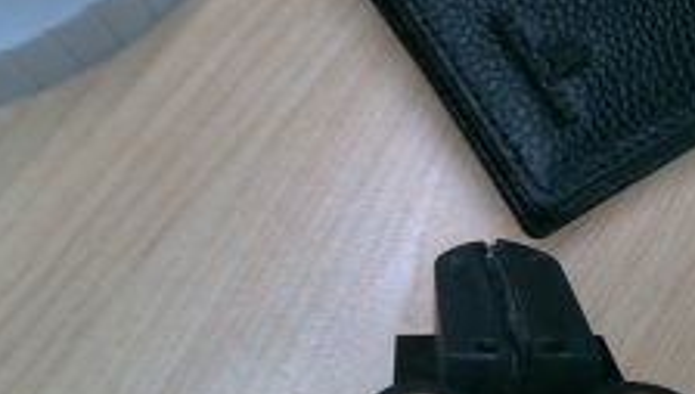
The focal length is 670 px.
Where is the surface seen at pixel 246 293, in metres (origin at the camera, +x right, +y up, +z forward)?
(-0.020, -0.020, 0.140)

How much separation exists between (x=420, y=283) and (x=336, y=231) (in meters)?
0.021

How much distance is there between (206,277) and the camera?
5.61 inches

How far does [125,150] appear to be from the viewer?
15.5 cm

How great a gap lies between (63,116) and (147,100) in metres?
0.019

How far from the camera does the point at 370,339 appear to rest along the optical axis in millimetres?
134

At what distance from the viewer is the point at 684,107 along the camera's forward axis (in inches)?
5.16

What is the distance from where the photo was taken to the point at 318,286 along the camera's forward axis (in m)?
0.139

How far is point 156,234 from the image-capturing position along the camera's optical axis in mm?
147

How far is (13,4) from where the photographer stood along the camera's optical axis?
0.155 metres

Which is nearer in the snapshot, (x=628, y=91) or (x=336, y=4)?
(x=628, y=91)

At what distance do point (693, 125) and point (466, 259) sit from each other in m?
0.062

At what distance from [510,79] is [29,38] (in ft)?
0.330

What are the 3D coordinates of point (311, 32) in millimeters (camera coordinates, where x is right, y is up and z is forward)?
(-8, 37, 160)

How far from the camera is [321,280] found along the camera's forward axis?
0.139 metres

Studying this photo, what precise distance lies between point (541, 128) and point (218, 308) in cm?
7.5

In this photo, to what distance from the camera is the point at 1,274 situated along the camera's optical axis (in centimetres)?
14.8

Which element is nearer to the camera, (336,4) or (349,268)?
(349,268)

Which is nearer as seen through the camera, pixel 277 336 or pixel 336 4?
pixel 277 336

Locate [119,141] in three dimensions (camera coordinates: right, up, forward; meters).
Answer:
(-0.050, 0.012, 0.156)
